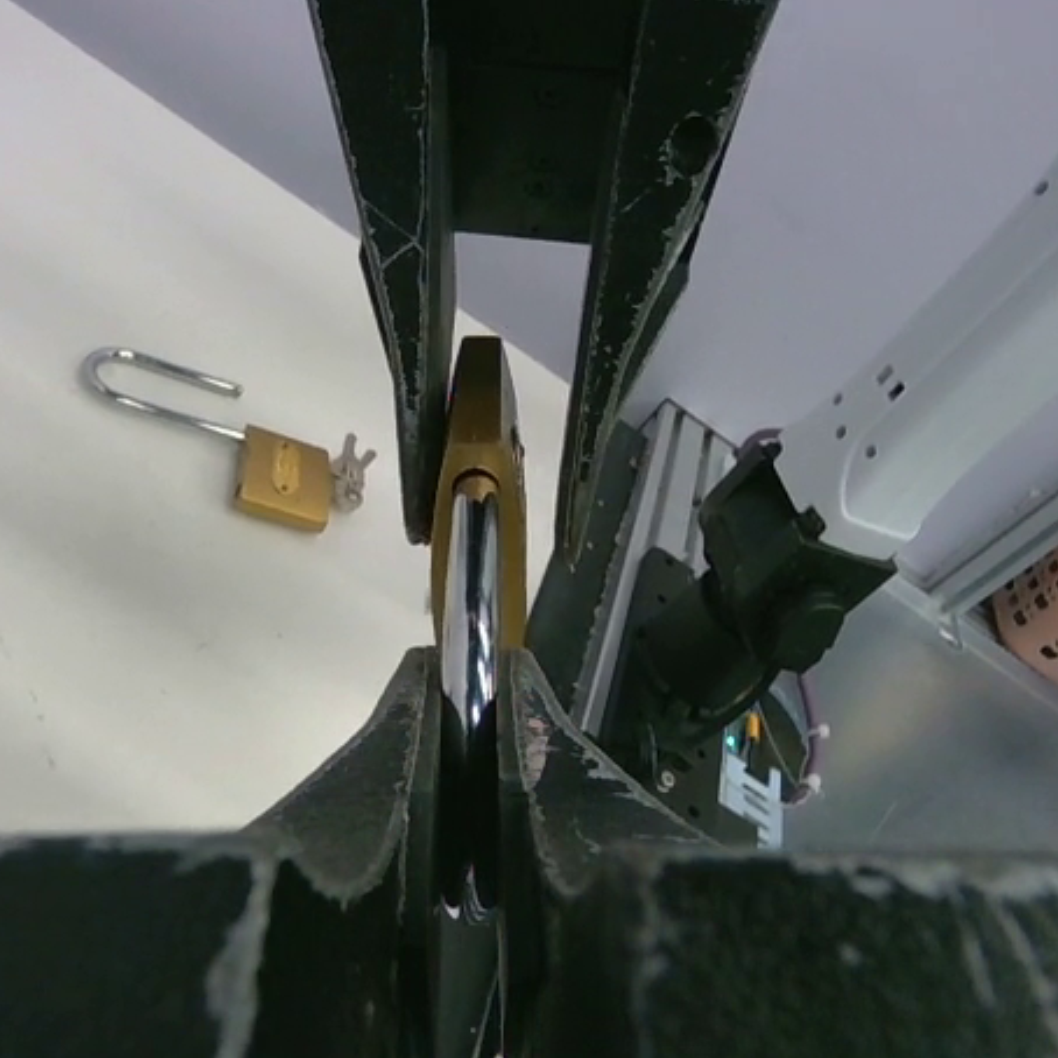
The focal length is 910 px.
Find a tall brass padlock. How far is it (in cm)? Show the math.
Position in the image: (292, 481)
Opposite edges: (84, 377), (360, 502)
Size in pixels = √((360 − 84)² + (502 − 377)²) = 303 px
Real size ≈ 14.8 cm
Depth = focal length × real size / size in pixels = 910 × 14.8 / 303 = 44.4 cm
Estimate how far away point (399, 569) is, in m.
0.474
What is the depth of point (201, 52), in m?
0.701
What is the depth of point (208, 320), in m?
0.525
